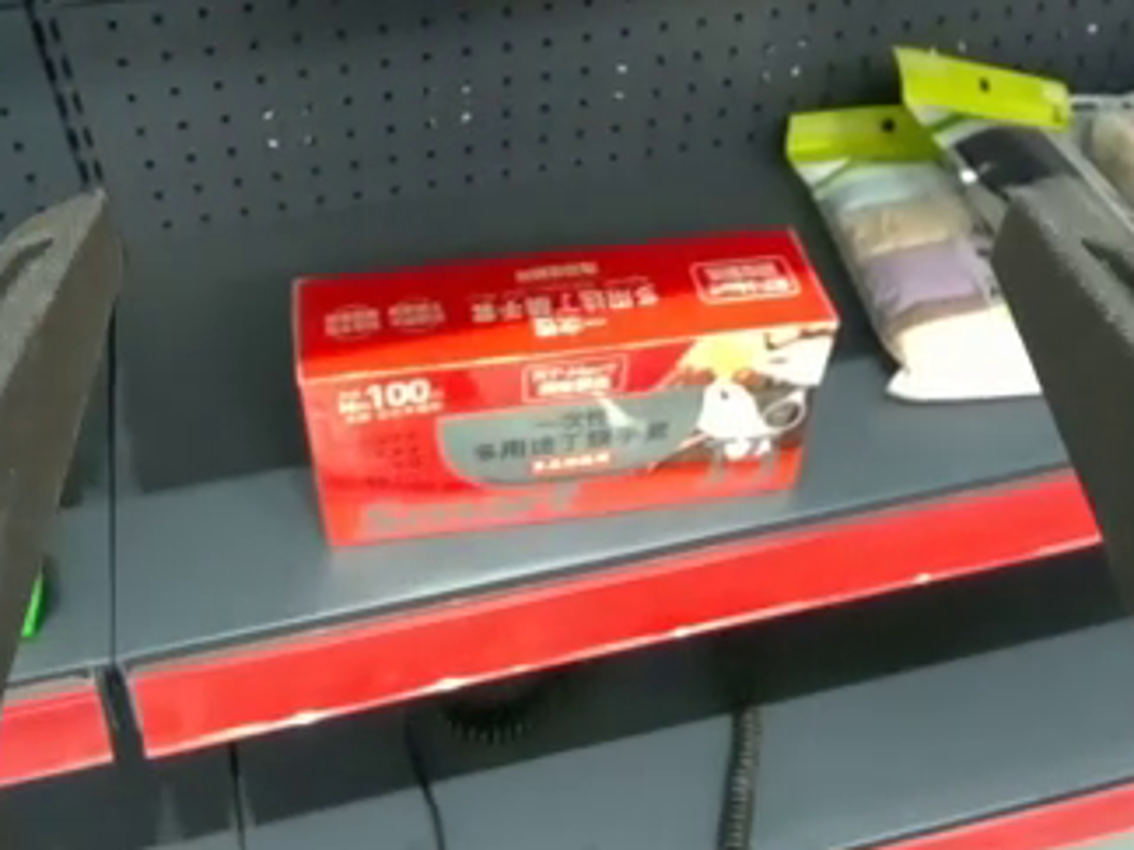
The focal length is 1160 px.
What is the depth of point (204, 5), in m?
0.654
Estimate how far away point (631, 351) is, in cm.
50.3
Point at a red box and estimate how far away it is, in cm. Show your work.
Position in the image: (575, 383)
Edges: (305, 413), (824, 358)
Span in pixels = √((824 − 305)² + (413 − 358)²) = 522 px
Actual span ≈ 23.3 cm
Depth = focal length × actual span ÷ span in pixels = 1160 × 23.3 ÷ 522 = 51.8 cm
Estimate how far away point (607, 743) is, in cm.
88.8
